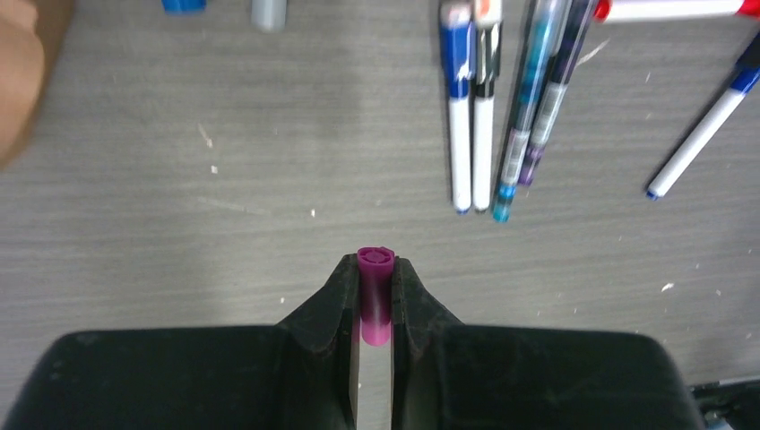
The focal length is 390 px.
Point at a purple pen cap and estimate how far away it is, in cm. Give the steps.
Position in the image: (375, 259)
Endpoints: (375, 247), (375, 346)
Apparent size = 346 - 247 = 99 px
Real size ≈ 3.4 cm
Distance from the camera = focal length * real size / apparent size = 390 * 3.4 / 99 = 13.4 cm
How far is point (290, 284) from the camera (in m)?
0.247
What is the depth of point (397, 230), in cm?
23.5
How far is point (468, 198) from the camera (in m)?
0.218
